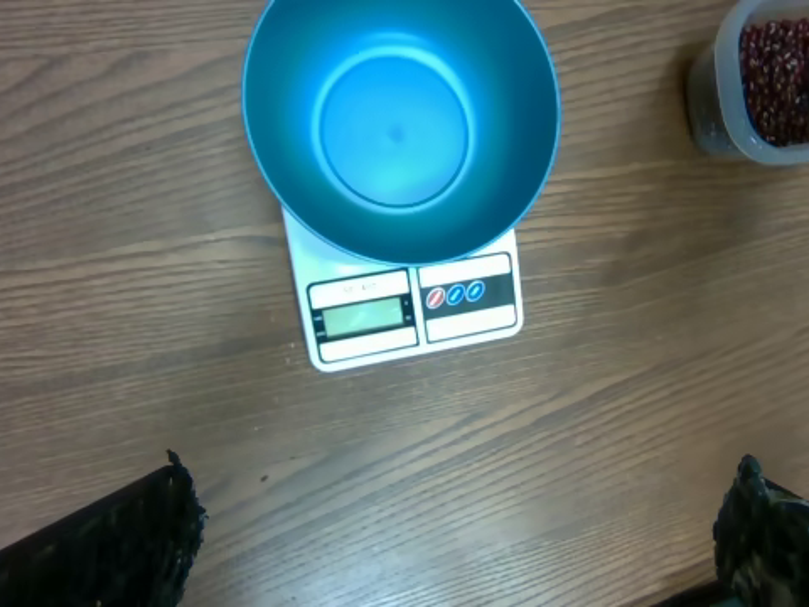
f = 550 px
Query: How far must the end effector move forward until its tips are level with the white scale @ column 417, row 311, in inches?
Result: Close to 10.5 in.
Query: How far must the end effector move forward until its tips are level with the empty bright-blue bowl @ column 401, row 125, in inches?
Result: About 11.5 in along the axis.
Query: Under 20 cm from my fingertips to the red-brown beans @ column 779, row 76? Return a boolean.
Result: False
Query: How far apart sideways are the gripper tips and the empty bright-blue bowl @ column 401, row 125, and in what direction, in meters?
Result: Around 0.043 m to the left.
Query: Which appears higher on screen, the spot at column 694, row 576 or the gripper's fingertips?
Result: In the photo, the gripper's fingertips appear higher than the spot at column 694, row 576.
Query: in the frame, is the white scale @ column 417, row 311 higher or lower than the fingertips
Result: The white scale @ column 417, row 311 is higher in the frame.
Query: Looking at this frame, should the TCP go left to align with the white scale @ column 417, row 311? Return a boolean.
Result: True
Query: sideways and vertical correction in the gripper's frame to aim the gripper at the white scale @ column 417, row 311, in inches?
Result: It's 1.4 in to the left and 3.9 in down in the gripper's frame.
